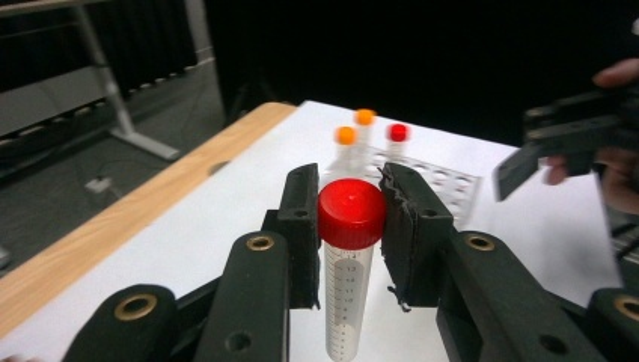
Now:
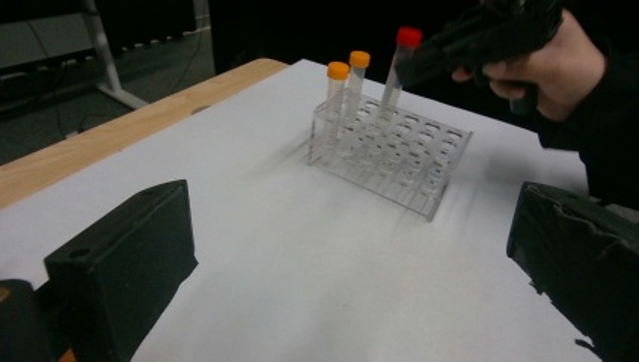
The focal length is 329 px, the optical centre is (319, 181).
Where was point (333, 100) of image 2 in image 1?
[342, 157]
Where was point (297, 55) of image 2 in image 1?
[299, 82]
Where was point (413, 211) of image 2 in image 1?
hidden
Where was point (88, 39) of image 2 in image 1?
[98, 89]
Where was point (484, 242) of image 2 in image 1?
hidden
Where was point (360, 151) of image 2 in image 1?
hidden
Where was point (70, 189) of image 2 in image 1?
[108, 272]
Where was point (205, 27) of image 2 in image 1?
[207, 60]
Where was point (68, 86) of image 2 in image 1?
[83, 134]
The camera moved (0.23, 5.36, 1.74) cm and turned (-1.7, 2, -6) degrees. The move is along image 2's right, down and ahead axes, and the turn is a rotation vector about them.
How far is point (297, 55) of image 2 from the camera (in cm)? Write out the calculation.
Same point in image 1: (299, 82)
Lens distortion: small
Without the rotation = (299, 82) rotated by (1.7, -2, 6) degrees = (298, 69)
Shift in y = 69 - 55 = 14 px
Pixels from centre = 69 - 181 = -112 px
Depth = (focal length · move down - pixels from centre · move ahead) / shift = (329 · 5.36 - (-112) · 1.74) / 14 = (1763.44 - (-194.88)) / 14 = 1958.32 / 14 = 139.9 cm
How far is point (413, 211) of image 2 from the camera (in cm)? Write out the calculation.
Same point in image 1: hidden, so can't triangulate
Depth ≈ 34.9 cm
